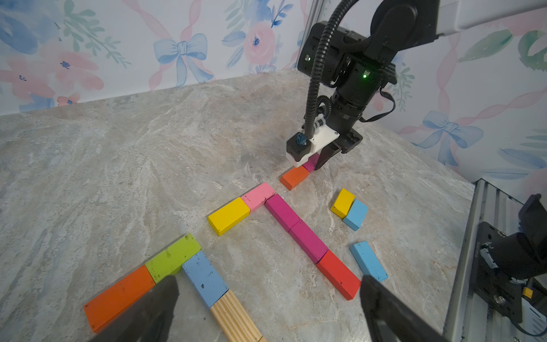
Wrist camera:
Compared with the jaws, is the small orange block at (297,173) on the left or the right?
Right.
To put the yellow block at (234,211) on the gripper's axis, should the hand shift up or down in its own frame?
Down.
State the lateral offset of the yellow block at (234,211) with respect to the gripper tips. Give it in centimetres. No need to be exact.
Left by 6 cm.
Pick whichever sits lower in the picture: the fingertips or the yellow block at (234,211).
The fingertips.
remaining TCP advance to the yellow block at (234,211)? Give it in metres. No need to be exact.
Approximately 0.18 m.
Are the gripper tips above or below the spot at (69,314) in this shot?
Above.
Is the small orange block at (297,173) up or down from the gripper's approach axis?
Down.
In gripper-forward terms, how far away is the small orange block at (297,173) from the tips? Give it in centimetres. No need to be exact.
Approximately 29 cm.
